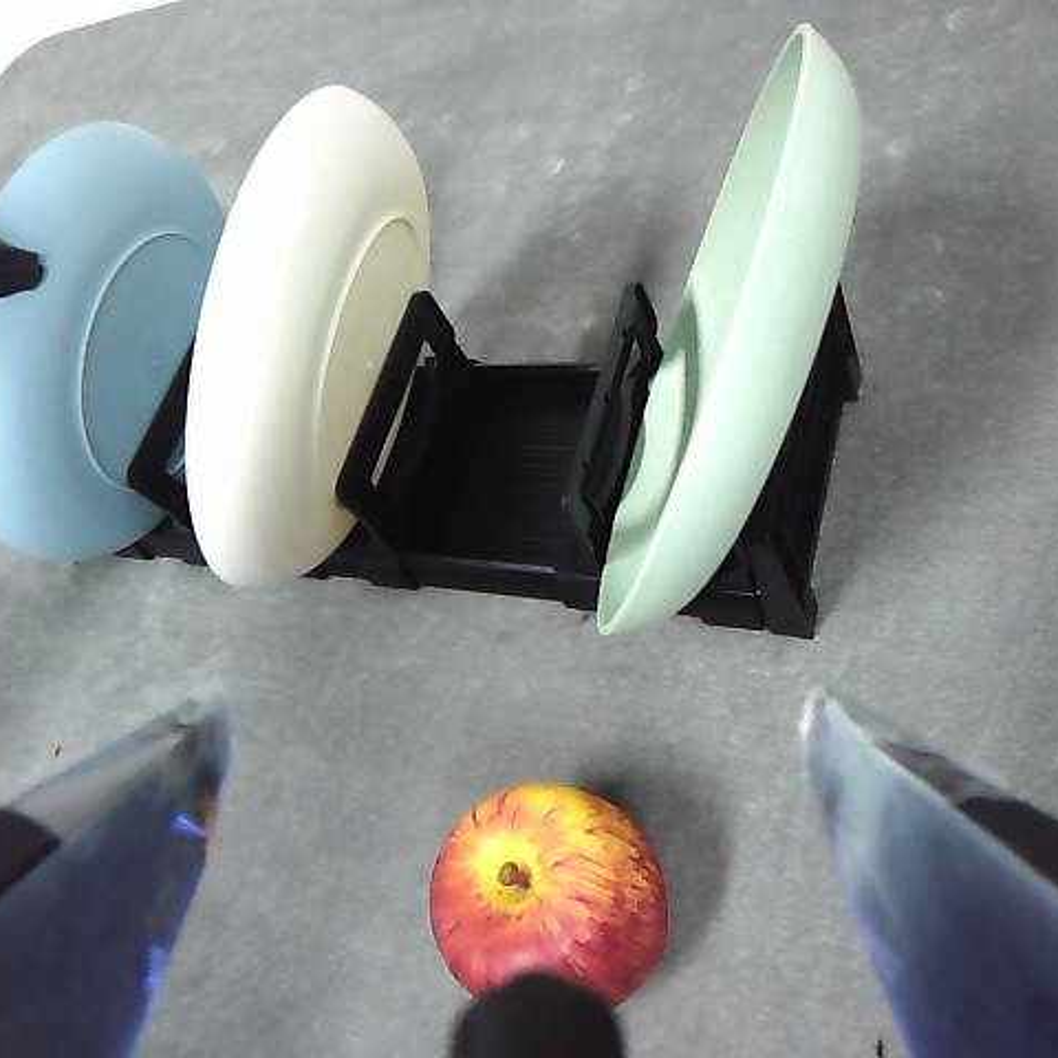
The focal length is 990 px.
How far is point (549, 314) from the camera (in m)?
0.504
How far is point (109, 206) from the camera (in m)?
0.403
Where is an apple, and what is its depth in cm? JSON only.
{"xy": [545, 887], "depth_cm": 29.7}
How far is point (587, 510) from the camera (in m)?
0.370
